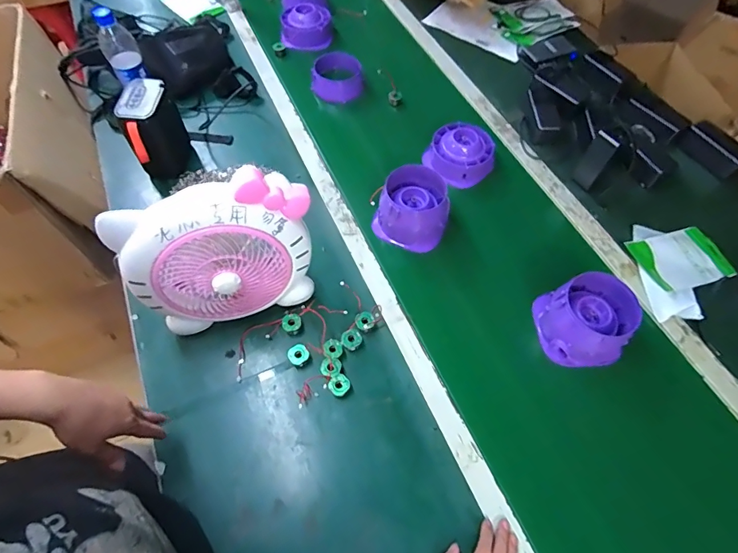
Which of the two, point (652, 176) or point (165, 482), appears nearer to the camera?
point (165, 482)

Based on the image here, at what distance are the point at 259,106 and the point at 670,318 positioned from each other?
94.2cm

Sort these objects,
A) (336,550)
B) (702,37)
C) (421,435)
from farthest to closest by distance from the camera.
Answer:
(702,37)
(421,435)
(336,550)

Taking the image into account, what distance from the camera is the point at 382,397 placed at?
0.643 meters

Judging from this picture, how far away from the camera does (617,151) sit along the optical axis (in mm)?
768

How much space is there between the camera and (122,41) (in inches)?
32.01

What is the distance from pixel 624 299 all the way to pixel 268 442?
59.6 centimetres

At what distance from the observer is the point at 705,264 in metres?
0.765

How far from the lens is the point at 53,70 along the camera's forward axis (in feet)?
3.008

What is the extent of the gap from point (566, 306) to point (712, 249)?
1.264 ft

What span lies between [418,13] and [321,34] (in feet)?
0.961

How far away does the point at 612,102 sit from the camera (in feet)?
3.087

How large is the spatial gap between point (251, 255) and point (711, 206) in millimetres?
987

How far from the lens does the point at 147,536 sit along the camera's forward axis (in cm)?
37.0

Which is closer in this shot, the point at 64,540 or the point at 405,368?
the point at 64,540

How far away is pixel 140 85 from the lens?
75.0 cm

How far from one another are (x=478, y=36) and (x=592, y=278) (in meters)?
0.775

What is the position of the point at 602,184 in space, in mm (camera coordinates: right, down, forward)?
(464, -183, 819)

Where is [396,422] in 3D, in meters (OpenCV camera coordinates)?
(0.042, 0.222, 0.629)

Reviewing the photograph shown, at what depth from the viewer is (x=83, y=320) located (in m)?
1.051

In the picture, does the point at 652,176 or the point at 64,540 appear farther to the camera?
the point at 652,176

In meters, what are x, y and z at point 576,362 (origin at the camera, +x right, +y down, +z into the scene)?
(0.335, 0.139, 0.665)

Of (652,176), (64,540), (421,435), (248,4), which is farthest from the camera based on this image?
(248,4)
